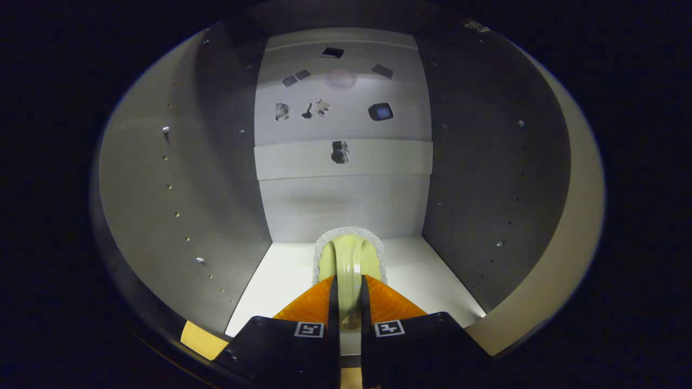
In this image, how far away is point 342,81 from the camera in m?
0.266

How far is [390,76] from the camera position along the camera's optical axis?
0.266 m

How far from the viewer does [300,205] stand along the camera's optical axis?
1.131 feet

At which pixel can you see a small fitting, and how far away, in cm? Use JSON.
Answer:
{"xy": [339, 152], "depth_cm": 31.2}

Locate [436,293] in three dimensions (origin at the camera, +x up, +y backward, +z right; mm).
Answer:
(-162, -214, 131)

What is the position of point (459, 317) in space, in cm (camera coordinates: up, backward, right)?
(-18.3, -15.4, 15.0)

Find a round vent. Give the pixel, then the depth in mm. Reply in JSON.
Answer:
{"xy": [341, 79], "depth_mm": 264}

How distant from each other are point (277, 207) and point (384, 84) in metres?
0.360

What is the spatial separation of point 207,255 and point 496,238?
35.6 cm

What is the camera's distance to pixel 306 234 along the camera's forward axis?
0.371 metres

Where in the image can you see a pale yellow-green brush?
(348, 254)

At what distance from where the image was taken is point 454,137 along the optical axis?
0.238 m

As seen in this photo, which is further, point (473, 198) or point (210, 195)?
point (473, 198)

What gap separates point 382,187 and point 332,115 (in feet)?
0.611

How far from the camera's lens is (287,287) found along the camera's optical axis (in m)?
0.238

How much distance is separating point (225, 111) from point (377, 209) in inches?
13.55

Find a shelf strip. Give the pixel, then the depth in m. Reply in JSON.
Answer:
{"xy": [378, 159], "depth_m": 0.322}

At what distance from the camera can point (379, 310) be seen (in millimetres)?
82

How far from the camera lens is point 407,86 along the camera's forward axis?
274mm

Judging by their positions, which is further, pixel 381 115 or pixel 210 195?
pixel 381 115

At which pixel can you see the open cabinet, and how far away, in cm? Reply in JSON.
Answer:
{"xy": [346, 200], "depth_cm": 34.7}

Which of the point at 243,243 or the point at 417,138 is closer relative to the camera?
the point at 243,243
